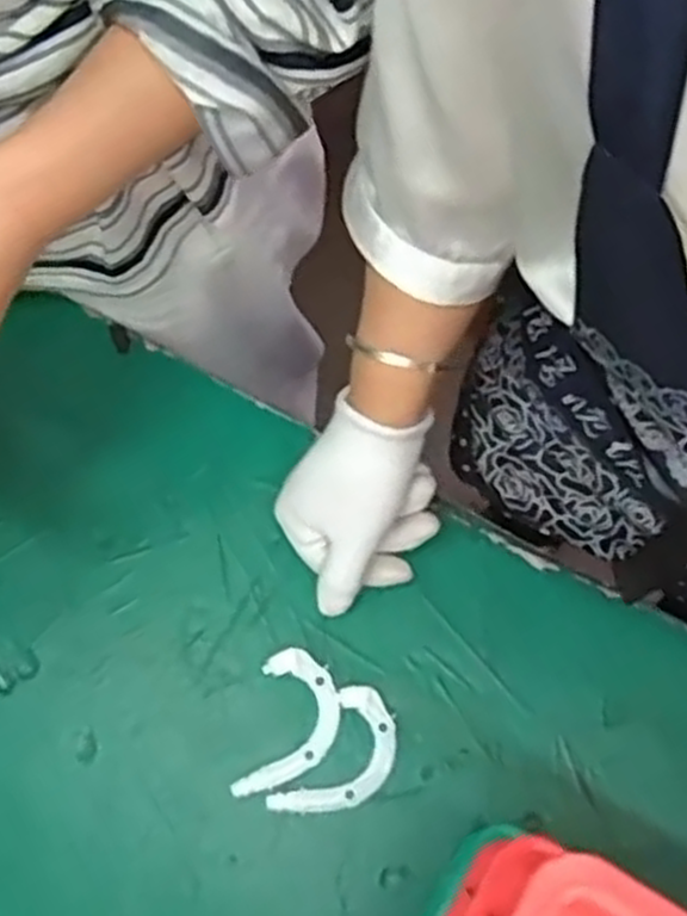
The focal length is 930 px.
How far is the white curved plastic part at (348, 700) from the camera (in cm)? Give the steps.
Edges: (370, 686), (283, 812)
True span ≈ 8.6 cm
Span in the image = √((370 − 283)² + (812 − 686)²) = 153 px
Distance from the camera = focal length × true span ÷ span in the image = 930 × 8.6 ÷ 153 = 52.3 cm
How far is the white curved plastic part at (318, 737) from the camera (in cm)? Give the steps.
Edges: (289, 647), (249, 796)
True span ≈ 8.8 cm
Span in the image = √((289 − 249)² + (796 − 647)²) = 154 px
Distance from the camera = focal length × true span ÷ span in the image = 930 × 8.8 ÷ 154 = 53.1 cm
